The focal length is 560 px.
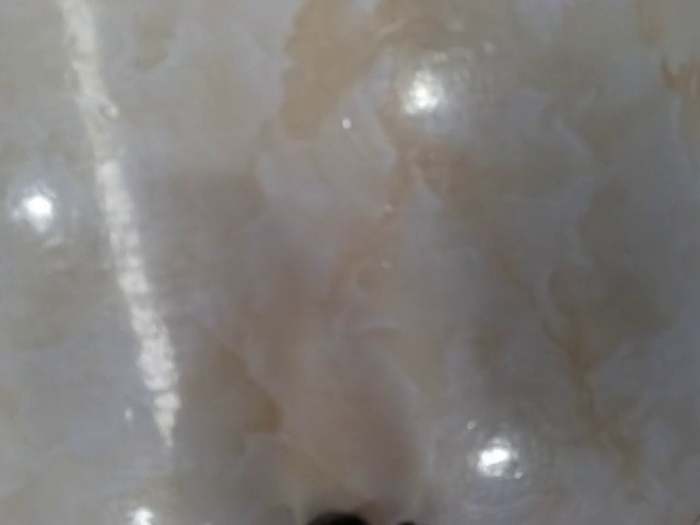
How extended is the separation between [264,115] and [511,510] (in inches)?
3.52

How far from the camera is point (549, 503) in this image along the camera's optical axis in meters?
0.105

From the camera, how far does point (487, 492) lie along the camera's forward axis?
0.104 metres

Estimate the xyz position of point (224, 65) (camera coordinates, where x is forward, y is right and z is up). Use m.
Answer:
(0.091, -0.020, 0.034)

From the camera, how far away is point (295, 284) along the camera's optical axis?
0.096 meters

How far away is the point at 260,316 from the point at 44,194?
0.044 meters

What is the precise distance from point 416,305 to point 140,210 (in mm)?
51

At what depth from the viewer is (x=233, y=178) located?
0.093m

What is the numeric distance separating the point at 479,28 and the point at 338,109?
0.029m

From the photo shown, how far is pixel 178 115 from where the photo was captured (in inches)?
3.59

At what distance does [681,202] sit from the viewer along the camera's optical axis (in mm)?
99

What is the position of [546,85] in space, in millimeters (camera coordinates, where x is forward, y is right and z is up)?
(94, 36, 32)

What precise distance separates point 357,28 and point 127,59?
0.131 ft

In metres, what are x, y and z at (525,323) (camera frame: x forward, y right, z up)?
(0.100, 0.033, -0.011)

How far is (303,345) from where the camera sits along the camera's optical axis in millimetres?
98

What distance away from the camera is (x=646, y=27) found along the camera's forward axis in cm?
9.4

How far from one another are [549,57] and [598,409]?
0.068 meters

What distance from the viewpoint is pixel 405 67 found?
0.304 ft
